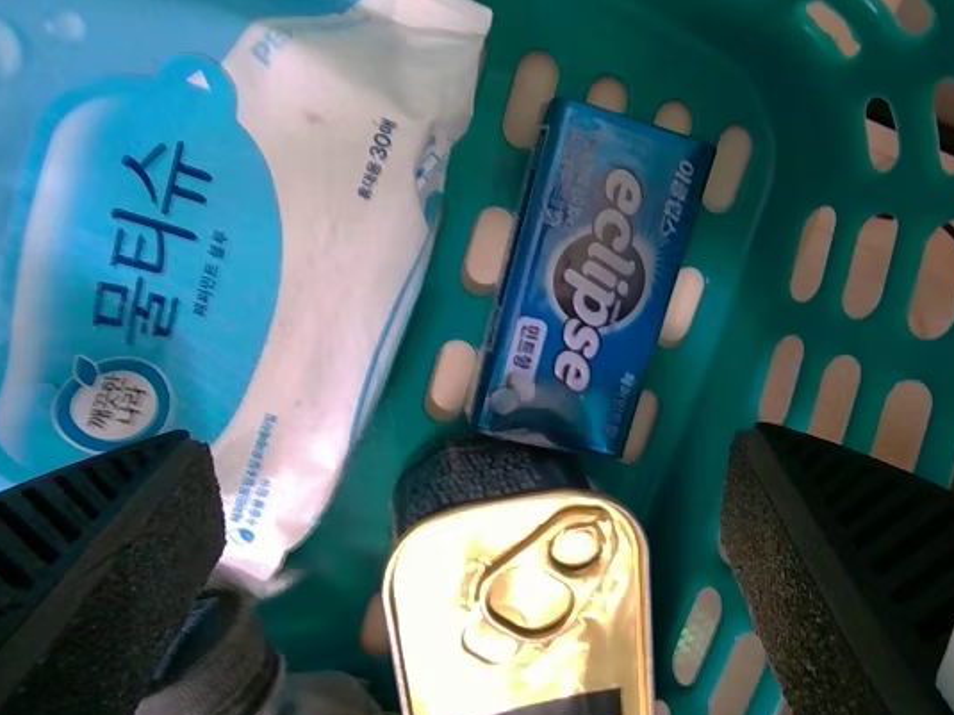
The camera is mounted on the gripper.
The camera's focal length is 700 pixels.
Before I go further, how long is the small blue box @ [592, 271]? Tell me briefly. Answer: I make the small blue box @ [592, 271] about 3.0 in.
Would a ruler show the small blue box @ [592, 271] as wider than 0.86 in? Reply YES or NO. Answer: YES
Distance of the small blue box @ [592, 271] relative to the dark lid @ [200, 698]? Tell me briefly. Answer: I get 4.8 in.
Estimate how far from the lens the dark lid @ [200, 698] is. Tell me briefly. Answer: Approximately 5.5 in.
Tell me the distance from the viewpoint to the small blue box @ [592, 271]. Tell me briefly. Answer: 6.2 in, roughly.
